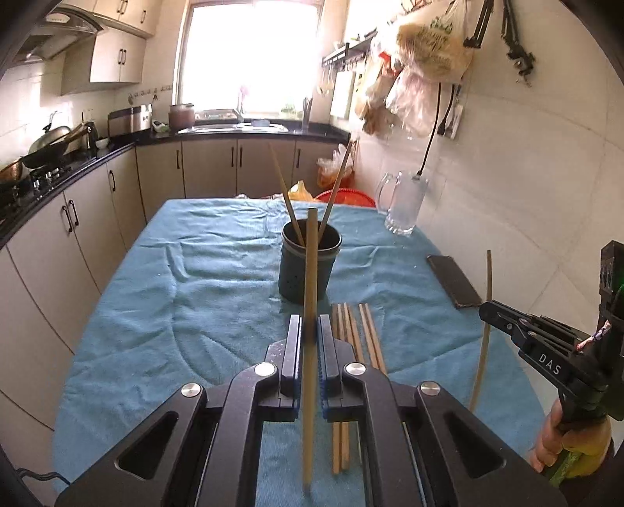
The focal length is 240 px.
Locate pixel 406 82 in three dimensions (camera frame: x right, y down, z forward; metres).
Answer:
(0.318, -0.583, 0.582)

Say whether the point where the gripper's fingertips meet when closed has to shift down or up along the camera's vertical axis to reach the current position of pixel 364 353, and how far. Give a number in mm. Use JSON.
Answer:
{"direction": "down", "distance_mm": 87}

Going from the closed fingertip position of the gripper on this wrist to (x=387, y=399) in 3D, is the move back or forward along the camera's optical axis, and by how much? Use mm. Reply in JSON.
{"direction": "back", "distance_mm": 69}

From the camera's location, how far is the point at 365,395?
6.5cm

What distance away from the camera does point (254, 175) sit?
1448mm

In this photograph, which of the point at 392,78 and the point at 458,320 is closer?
the point at 458,320

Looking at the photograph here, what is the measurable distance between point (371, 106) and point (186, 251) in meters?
0.961

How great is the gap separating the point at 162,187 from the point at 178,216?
1165mm

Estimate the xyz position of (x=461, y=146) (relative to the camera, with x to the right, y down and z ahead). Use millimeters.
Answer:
(445, -335, 545)

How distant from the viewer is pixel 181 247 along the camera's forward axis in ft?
1.339

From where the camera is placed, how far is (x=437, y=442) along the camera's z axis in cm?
4.3

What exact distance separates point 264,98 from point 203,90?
54.3cm

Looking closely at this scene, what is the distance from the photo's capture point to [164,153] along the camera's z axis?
3.988ft

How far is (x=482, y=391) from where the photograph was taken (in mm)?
240

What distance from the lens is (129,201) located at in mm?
1184

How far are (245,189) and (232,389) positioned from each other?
1.571 metres

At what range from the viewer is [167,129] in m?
1.395

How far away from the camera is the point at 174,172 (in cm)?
131.4

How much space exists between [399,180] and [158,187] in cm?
151.7

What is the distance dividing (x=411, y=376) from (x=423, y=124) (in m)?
0.746

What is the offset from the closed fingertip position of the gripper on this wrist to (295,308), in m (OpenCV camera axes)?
(-0.021, 0.035, 0.209)

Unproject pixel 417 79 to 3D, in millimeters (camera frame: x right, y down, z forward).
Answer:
(358, -601, 572)

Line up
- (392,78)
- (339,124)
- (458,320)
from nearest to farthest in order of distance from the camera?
(458,320) < (392,78) < (339,124)

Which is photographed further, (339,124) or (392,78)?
(339,124)

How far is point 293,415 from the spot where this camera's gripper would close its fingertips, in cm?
6.7

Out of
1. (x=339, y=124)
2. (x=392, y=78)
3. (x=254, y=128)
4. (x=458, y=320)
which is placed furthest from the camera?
(x=339, y=124)

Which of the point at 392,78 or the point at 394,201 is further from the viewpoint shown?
the point at 392,78
